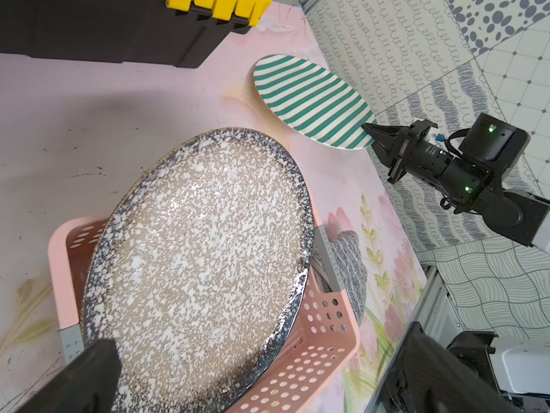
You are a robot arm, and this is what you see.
depth order the surface at (x=38, y=194) vs the surface at (x=250, y=70) - farther: The surface at (x=250, y=70).
depth order the surface at (x=355, y=270) vs the surface at (x=439, y=292) - farther: The surface at (x=439, y=292).
depth order the surface at (x=494, y=325) vs the surface at (x=178, y=254) - farther: The surface at (x=494, y=325).
depth of the surface at (x=142, y=400): 261 millimetres.
Euclidean the surface at (x=355, y=270)–the surface at (x=178, y=254): 290 millimetres.
